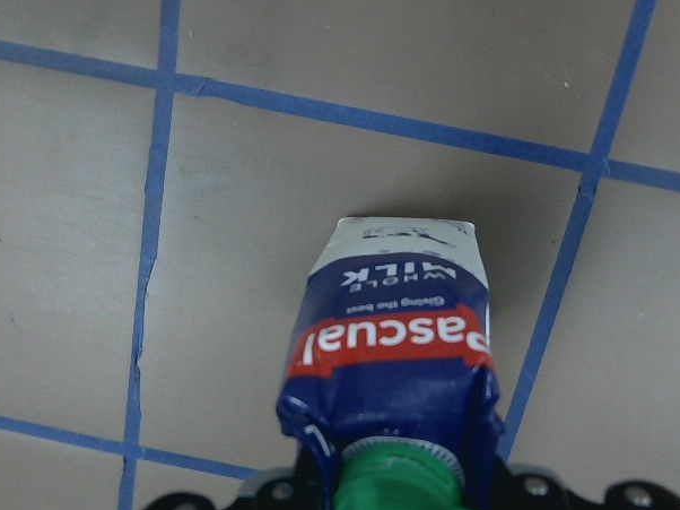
| the spot at x=498, y=223 depth (from camera) | 29.3 cm |
| camera-to-spot at x=526, y=45 distance | 26.7 cm |
| depth of the spot at x=263, y=187 | 29.8 cm |
| the spot at x=190, y=128 depth (from camera) | 29.2 cm |
| estimated depth of the spot at x=591, y=228 | 29.0 cm |
| measured depth of the spot at x=382, y=70 | 27.6 cm |
| the spot at x=190, y=128 distance from the spot at x=486, y=171 | 16.5 cm |
